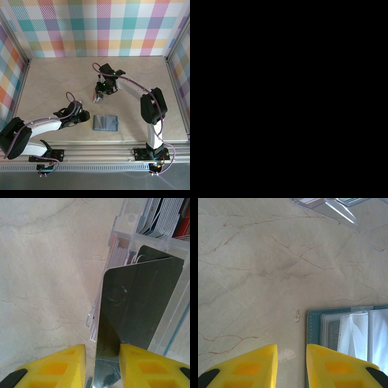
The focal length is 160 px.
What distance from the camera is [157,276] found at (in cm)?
8.9

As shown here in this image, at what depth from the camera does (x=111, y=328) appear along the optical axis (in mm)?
84

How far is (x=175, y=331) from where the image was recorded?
6.32 inches

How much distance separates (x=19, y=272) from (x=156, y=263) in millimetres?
217

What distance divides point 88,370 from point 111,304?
0.580 feet

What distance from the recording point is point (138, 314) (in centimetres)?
9.3

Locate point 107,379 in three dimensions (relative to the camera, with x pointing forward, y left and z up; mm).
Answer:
(101, -8, -57)

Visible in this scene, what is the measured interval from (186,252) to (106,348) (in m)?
0.119

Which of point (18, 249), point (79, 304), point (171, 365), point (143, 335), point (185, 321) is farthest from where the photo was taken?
point (18, 249)

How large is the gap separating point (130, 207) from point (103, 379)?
15.7 centimetres

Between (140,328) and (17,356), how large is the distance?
0.265 m

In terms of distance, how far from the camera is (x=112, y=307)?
79 mm

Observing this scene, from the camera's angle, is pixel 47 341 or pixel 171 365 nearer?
pixel 171 365

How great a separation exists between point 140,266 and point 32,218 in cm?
19.1

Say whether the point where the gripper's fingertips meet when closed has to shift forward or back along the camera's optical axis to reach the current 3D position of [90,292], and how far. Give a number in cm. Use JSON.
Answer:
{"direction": "forward", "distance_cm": 10.2}

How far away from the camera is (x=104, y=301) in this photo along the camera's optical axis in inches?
2.94

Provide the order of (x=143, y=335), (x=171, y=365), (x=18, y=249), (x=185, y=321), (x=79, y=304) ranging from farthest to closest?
(x=18, y=249)
(x=79, y=304)
(x=185, y=321)
(x=143, y=335)
(x=171, y=365)

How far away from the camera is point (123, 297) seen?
8.0cm

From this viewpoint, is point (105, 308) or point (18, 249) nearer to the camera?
point (105, 308)

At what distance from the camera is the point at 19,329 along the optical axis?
0.870 ft

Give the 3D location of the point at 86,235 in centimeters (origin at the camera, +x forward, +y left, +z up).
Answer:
(18.3, 1.0, 6.8)

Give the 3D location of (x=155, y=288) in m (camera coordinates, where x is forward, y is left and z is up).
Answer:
(0.092, -0.036, 0.003)

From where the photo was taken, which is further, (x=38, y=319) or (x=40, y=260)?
(x=38, y=319)

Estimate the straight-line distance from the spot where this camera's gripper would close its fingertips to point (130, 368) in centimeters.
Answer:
3.2

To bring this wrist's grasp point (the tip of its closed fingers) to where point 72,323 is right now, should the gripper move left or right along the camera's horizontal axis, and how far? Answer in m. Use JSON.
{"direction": "left", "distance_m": 0.036}

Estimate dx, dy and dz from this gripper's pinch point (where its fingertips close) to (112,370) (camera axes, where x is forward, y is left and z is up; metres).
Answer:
(0.007, -0.007, -0.014)

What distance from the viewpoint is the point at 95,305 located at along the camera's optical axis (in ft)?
0.635
